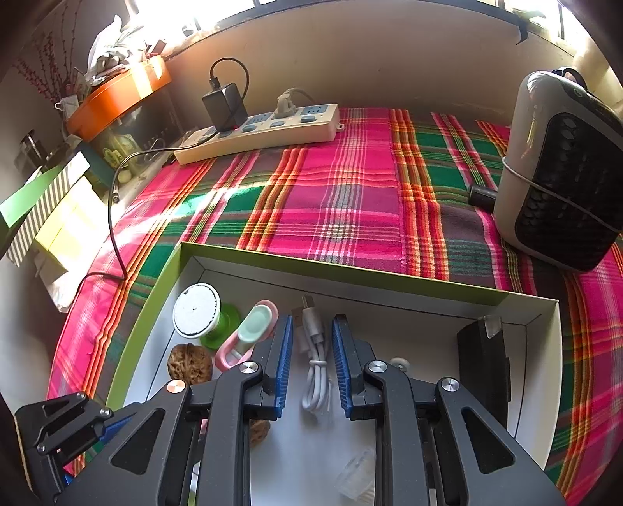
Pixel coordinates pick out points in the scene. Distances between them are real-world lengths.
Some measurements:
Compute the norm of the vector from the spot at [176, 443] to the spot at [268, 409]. 0.032 meters
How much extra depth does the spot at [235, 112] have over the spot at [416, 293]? 0.165 meters
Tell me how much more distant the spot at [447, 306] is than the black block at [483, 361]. 0.032 meters
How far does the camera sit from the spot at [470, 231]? 0.152 meters
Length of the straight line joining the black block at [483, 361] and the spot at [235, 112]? 0.367 meters
